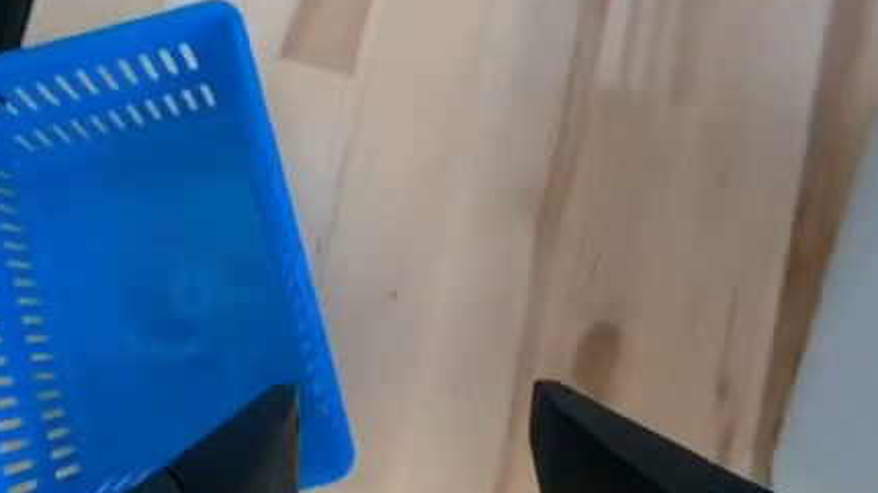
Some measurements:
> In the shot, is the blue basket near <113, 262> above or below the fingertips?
above
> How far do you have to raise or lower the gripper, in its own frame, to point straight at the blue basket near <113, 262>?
down by 2.3 cm
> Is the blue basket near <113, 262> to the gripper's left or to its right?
left
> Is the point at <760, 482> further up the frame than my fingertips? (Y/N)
N
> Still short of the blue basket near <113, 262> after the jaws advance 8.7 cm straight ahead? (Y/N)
Y
